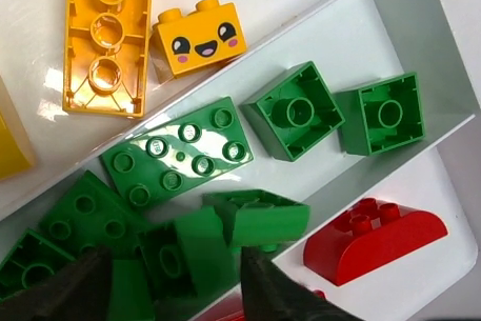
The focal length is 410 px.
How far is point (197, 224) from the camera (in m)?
0.168
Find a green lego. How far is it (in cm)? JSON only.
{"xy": [293, 113], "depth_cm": 19.3}
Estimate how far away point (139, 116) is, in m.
0.166
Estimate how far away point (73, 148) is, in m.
0.183
